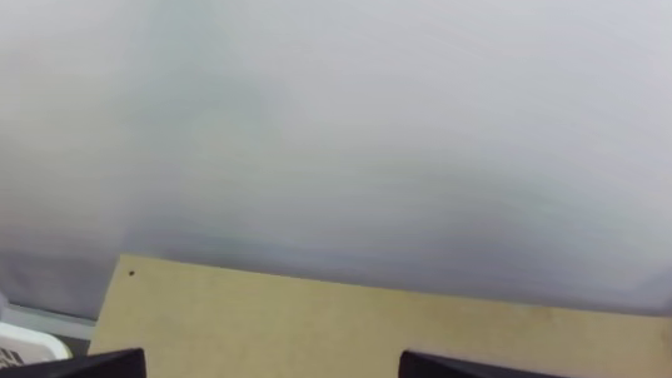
I'd like the distance from the camera to the surface at <330, 107>.
45.9 centimetres
Find the distance between the surface at <247, 353> and the camera.
45.2 centimetres
In this picture, how far from the camera is the surface at <120, 341>?
42.8 centimetres
What's the distance from my viewpoint to the surface at <142, 97>?
42.8 centimetres
The surface at <177, 244> — depth?
60.0 centimetres
In this photo, does the surface at <235, 154> lie less than 40 centimetres from the point the shot was taken from? True or false?
false
Is the surface at <282, 329> more distant from the camera than 80 centimetres? True or false?
false
Estimate the distance that separates the surface at <282, 329> and the surface at <142, 97>.
31.0 centimetres
